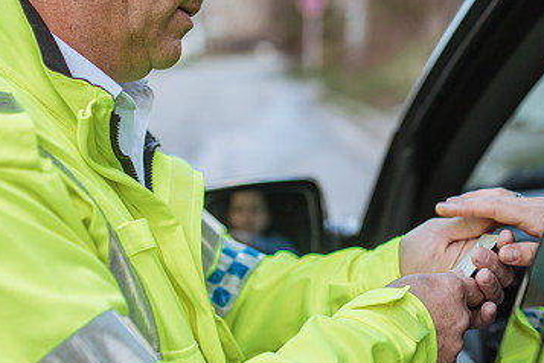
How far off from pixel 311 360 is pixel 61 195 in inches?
16.0

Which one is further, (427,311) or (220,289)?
(220,289)

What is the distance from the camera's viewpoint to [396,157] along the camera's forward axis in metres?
2.21

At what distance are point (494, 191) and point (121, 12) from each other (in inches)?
32.6

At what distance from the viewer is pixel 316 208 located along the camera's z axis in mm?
2306

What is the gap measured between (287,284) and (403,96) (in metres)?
20.3

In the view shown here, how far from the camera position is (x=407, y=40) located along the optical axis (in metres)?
27.0

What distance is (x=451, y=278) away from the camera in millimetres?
1411

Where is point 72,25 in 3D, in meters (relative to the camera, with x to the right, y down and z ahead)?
(-0.36, -0.28, 1.49)

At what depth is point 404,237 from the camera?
1.77 m

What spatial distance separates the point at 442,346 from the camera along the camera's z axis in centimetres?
135

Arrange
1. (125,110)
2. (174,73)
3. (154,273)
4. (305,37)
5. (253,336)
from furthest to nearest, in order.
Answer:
(305,37), (174,73), (253,336), (125,110), (154,273)

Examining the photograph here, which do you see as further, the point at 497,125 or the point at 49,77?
the point at 497,125

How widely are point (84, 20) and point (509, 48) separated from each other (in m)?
0.97

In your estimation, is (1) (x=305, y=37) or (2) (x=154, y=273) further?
(1) (x=305, y=37)

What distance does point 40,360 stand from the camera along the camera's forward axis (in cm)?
96

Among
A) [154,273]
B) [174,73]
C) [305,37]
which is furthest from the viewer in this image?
[305,37]

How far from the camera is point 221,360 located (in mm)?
1466

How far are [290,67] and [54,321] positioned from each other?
44.1 metres

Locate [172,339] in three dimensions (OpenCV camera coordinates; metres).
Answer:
(-0.15, 0.24, 1.28)

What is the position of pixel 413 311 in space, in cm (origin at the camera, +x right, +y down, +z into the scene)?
(22, 21, 130)

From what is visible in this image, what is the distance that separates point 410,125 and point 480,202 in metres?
0.50

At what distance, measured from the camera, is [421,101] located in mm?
2064
